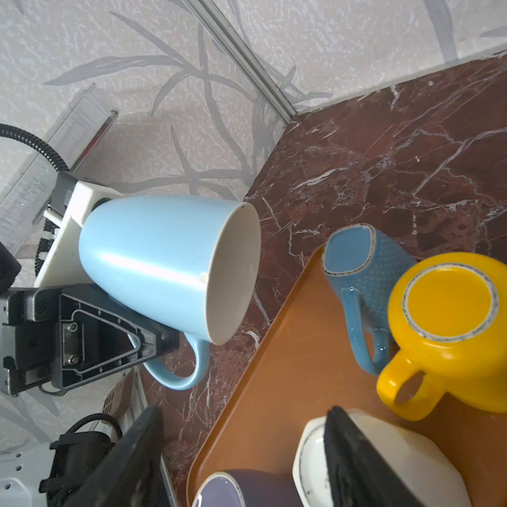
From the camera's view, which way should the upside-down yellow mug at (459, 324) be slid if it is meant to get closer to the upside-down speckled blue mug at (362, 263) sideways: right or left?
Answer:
left
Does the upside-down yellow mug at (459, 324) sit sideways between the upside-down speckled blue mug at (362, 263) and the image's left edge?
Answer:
no
